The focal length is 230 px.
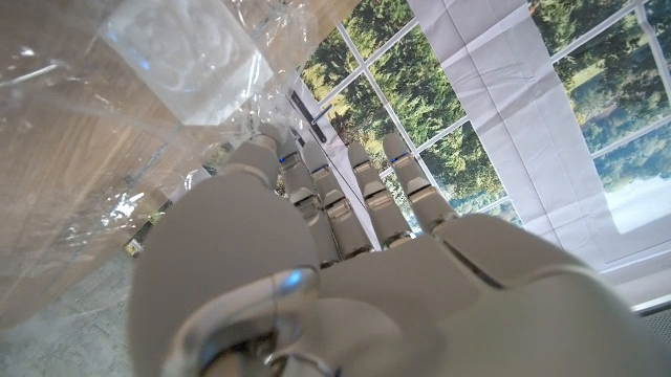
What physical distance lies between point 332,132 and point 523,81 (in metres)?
0.370

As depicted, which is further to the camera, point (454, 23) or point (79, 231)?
point (454, 23)

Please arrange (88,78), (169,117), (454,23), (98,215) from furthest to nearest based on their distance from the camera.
(454,23), (98,215), (169,117), (88,78)

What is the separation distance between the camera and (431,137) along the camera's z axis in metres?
0.495

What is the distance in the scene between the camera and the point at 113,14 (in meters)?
0.108

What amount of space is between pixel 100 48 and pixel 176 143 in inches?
8.94

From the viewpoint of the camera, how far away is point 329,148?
533 mm

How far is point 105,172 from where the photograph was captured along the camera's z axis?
0.234 m

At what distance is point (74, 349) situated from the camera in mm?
607

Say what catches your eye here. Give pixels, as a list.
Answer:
- small box (185, 47)

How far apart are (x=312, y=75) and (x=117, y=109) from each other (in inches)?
14.82

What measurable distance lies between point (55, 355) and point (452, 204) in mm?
1025

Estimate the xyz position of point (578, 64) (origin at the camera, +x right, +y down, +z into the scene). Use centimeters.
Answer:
(43.7, -21.0, 41.1)

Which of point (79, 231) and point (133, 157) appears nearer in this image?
point (133, 157)

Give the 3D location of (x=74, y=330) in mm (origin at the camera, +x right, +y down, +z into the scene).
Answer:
(-680, 334, 623)

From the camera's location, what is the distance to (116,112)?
17.0 centimetres

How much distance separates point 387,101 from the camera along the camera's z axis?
0.479m

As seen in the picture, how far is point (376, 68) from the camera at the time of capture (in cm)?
46.4
